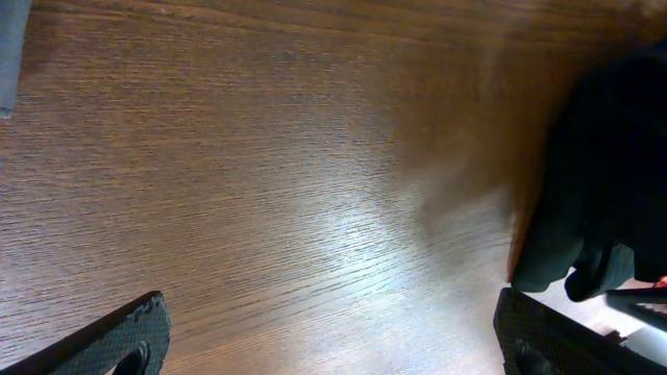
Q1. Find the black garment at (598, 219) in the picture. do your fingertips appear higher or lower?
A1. lower

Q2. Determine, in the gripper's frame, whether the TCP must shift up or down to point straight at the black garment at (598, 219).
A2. down

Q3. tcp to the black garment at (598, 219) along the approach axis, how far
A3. ~14.9 centimetres

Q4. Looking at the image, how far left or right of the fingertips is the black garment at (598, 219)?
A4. 20.3 centimetres to the right

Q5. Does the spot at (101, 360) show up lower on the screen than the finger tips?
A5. yes

